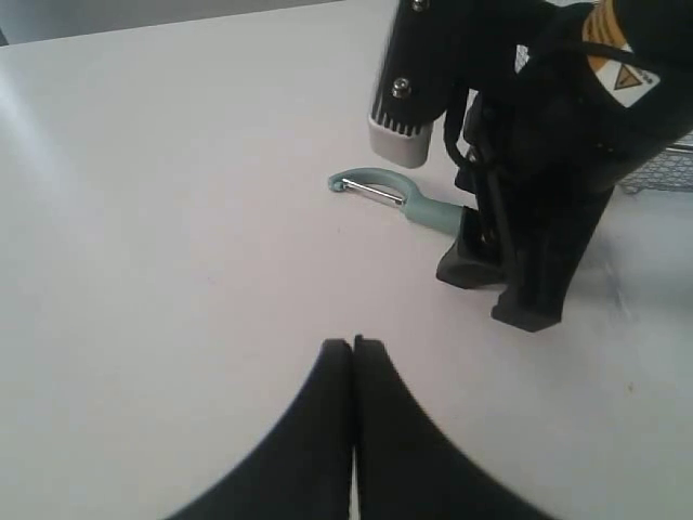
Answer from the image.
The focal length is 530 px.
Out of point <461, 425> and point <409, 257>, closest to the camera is point <461, 425>.
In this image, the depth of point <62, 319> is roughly 31 centimetres.
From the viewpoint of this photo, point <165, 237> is 36 centimetres away.
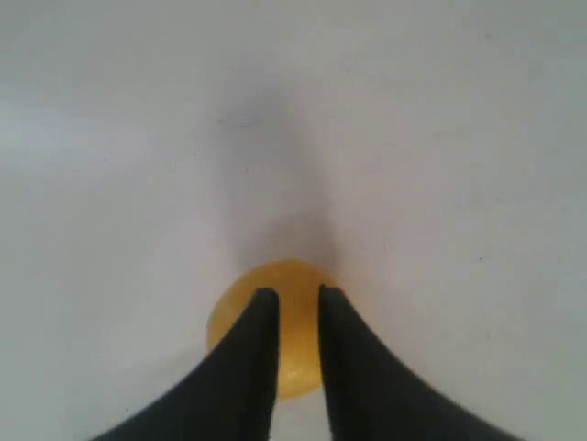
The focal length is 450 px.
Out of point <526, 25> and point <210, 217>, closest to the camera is point <526, 25>.
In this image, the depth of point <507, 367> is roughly 18 centimetres.
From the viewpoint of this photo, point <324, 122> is 22 centimetres away.
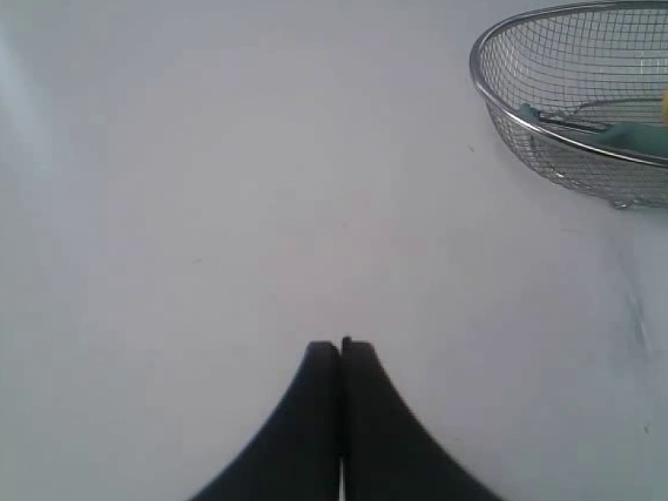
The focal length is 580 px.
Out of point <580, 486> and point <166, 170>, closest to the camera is point <580, 486>.
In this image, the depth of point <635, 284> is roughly 32 centimetres.
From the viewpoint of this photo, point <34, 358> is 28 centimetres away.
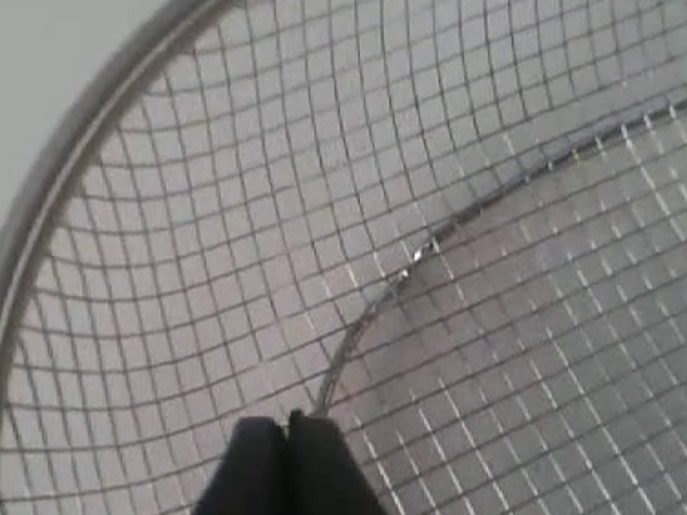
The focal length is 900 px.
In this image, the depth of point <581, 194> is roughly 21 centimetres.
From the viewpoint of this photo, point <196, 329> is 19 centimetres away.
